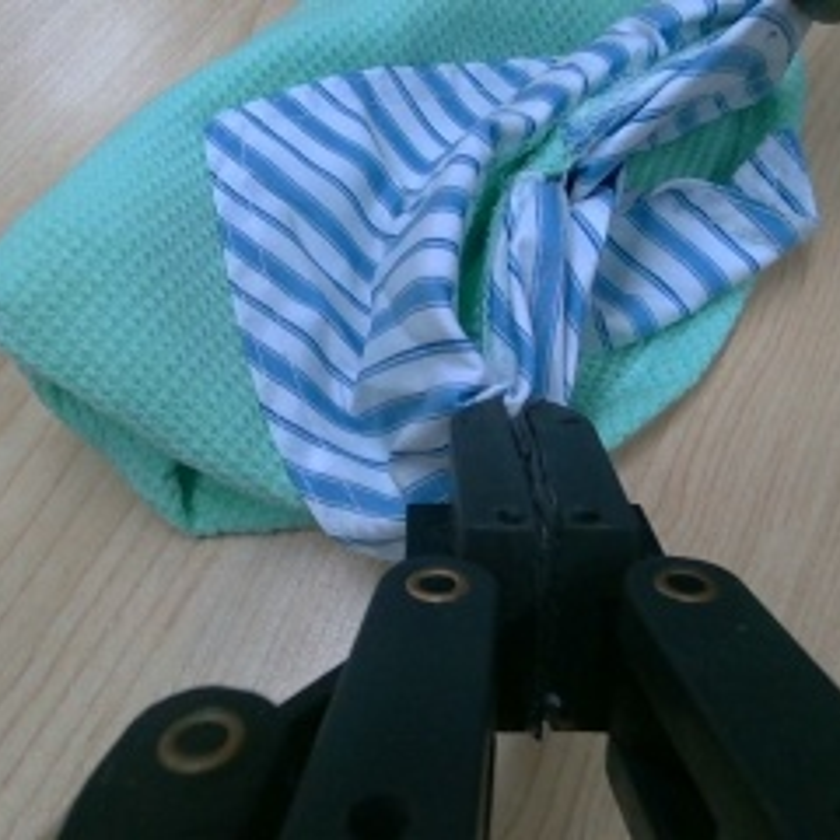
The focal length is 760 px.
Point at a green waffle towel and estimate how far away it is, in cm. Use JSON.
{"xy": [96, 288], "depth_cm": 13.0}
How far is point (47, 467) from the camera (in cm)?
15.1
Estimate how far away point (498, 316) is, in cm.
11.5
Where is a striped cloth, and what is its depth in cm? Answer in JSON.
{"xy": [446, 250], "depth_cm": 11.6}
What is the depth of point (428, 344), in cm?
11.5
